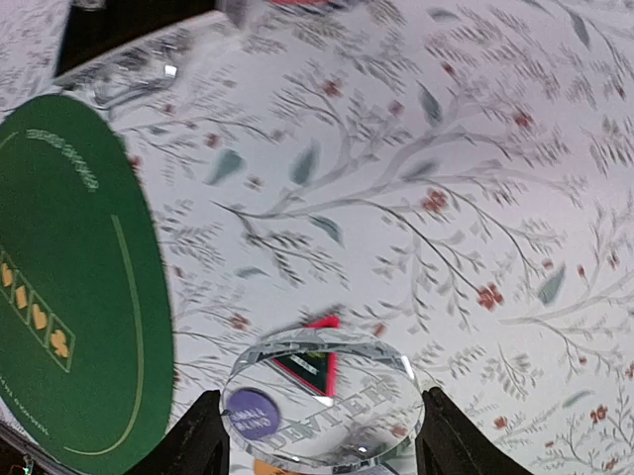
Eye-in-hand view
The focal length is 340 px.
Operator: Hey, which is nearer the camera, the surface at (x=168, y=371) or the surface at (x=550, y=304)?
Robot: Looks like the surface at (x=550, y=304).
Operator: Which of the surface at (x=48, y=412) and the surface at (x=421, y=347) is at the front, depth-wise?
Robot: The surface at (x=421, y=347) is closer.
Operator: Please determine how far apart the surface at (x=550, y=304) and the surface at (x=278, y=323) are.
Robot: My estimate is 19.7 cm.
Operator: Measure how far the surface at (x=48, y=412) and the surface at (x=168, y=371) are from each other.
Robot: They're about 25.6 cm apart.
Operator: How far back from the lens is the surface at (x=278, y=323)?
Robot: 23.5 cm, roughly.
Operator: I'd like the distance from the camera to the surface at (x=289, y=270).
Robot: Maybe 23.2 cm.
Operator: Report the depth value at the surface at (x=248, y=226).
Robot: It's 23.7 cm away.
